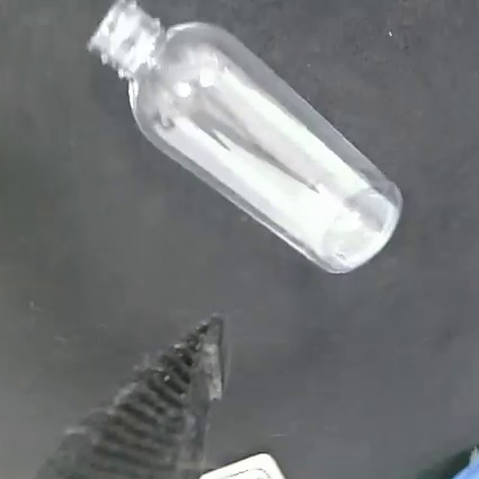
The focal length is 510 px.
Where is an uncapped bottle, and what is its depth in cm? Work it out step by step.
Pixel: (256, 152)
Edges: (201, 179), (285, 84)
Size in the image = √((285 - 201)² + (179 - 84)²) = 127 px
Actual size ≈ 4.9 cm
Depth = focal length · actual size / size in the image = 510 · 4.9 / 127 = 19.7 cm
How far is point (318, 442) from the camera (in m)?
0.30
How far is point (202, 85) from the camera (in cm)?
18.4
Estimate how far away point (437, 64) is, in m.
0.20
